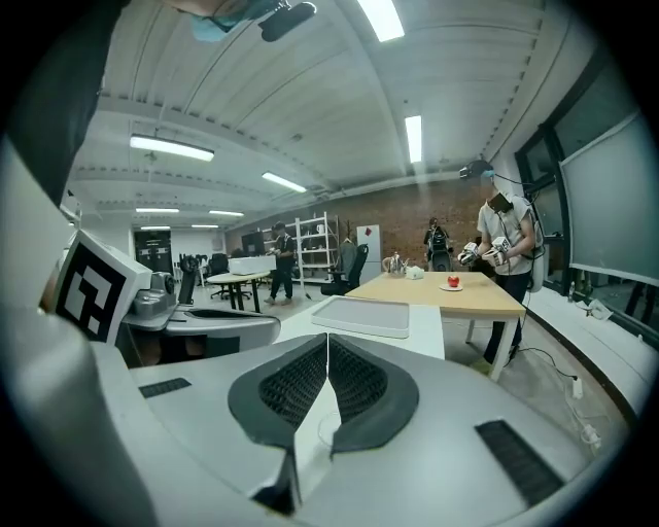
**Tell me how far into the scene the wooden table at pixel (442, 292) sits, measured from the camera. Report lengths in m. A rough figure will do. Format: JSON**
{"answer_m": 0.8}

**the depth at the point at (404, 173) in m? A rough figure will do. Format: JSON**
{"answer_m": 3.1}

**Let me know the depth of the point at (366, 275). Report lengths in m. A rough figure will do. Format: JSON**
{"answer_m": 3.5}

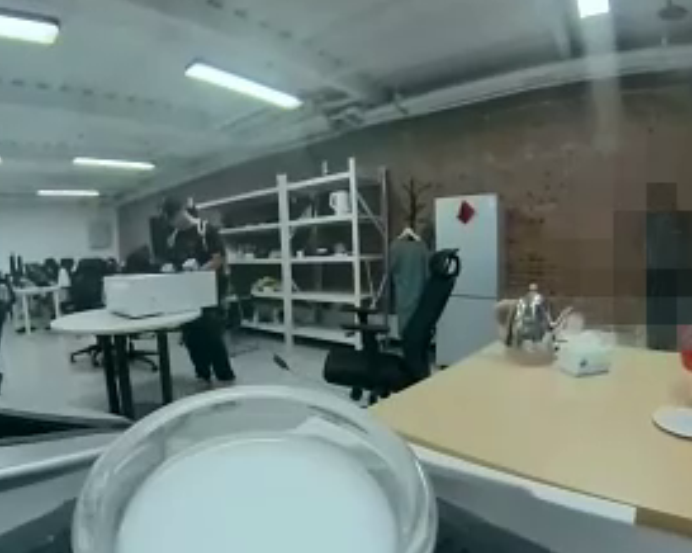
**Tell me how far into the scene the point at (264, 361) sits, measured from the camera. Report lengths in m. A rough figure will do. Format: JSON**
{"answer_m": 3.7}

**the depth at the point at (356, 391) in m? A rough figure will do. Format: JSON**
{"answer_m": 2.2}

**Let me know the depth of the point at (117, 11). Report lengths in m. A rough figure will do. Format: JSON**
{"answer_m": 1.8}

